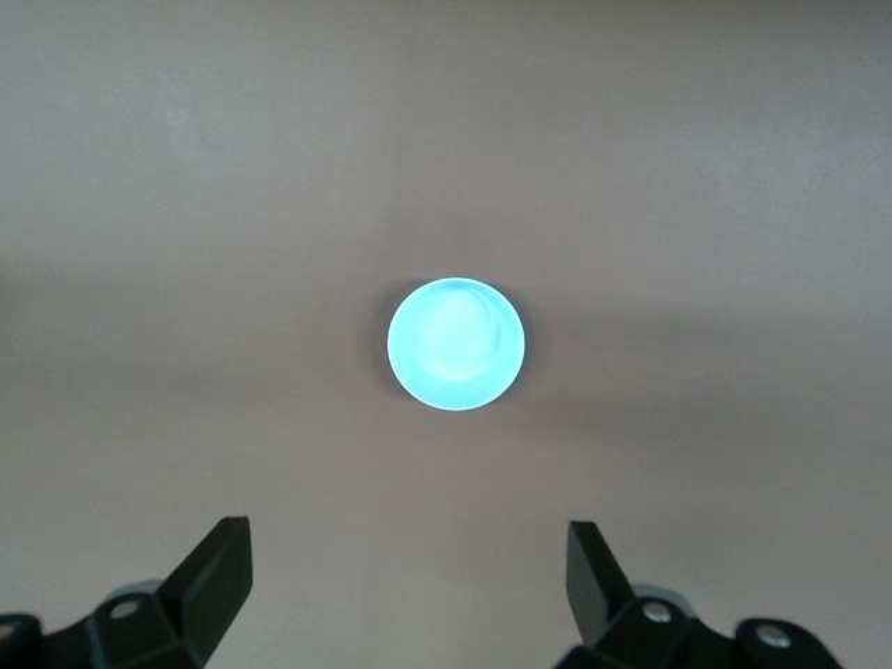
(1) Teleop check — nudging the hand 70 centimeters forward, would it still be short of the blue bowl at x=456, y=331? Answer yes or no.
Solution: No.
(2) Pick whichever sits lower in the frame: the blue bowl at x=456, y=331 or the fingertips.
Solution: The fingertips.
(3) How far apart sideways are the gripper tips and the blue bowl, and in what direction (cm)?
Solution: 2.1 centimeters to the right.
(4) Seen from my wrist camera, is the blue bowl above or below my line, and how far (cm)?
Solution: 2.5 centimeters up.
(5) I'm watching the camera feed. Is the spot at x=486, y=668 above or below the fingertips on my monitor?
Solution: Below.
